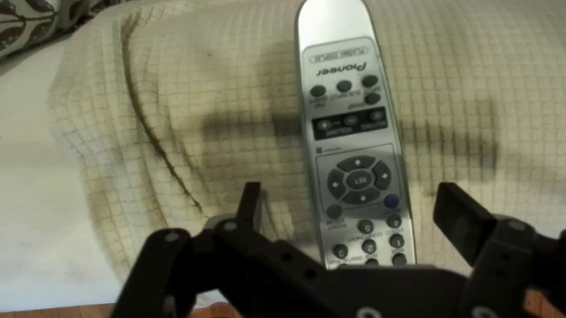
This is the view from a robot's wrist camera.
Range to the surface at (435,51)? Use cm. 17.9 cm.
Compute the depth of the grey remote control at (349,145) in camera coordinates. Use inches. 6.0 in.
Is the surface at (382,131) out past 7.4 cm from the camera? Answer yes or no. Yes.
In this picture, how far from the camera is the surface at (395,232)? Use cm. 15.9 cm.
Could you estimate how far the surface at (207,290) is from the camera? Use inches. 4.6 in.
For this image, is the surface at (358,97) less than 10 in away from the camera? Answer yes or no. Yes.
